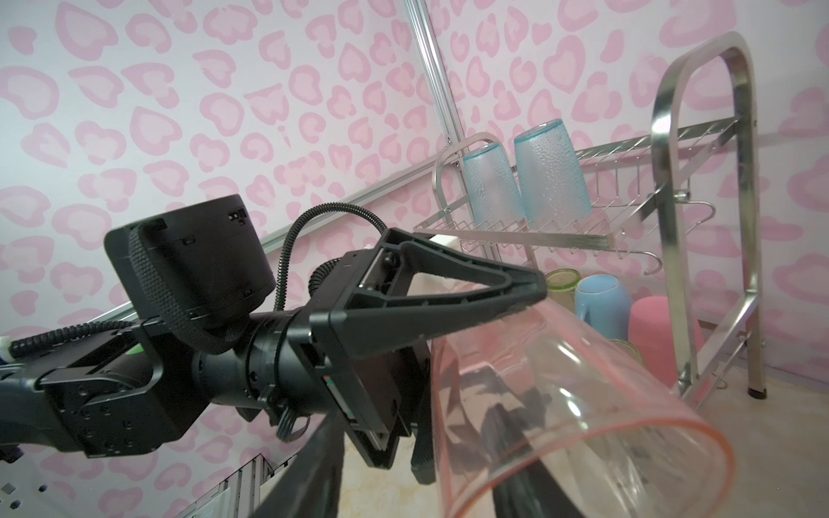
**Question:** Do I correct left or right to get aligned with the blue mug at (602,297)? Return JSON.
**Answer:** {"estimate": "right"}

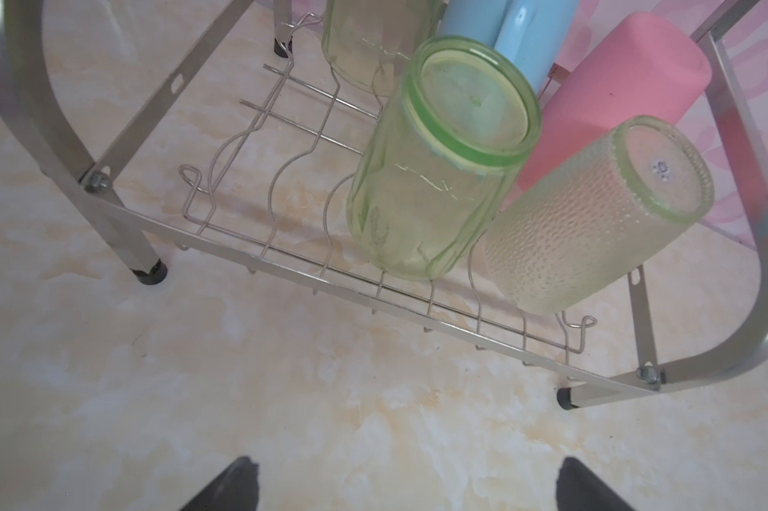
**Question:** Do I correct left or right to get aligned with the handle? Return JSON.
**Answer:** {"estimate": "right"}

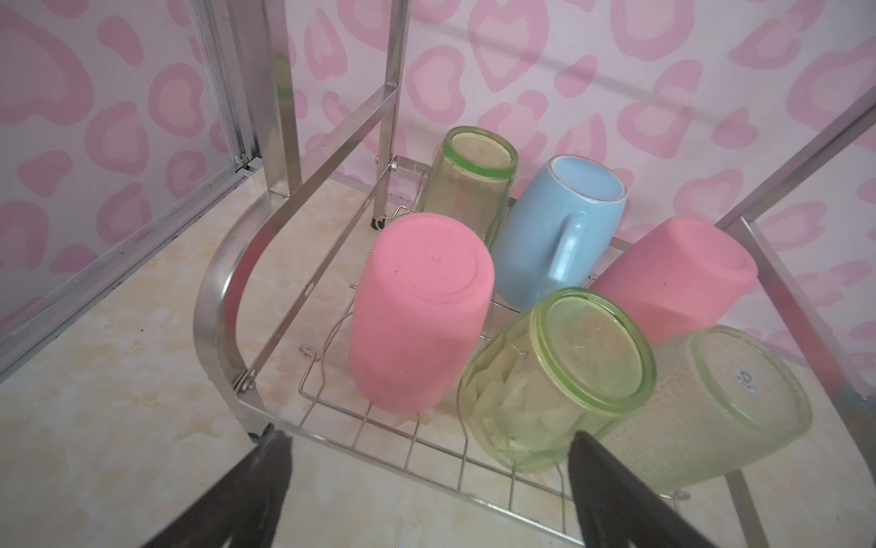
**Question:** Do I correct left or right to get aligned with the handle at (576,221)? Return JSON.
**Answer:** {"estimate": "right"}

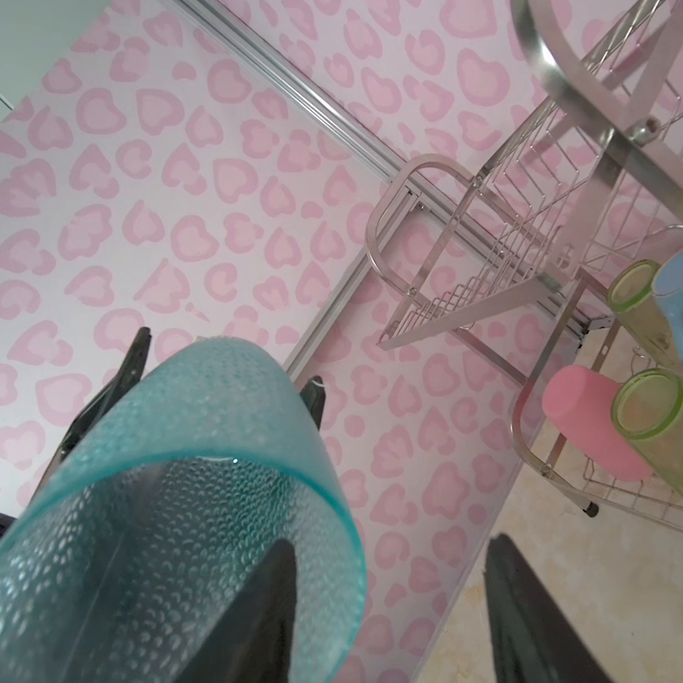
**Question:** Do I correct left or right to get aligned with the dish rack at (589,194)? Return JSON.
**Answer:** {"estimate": "right"}

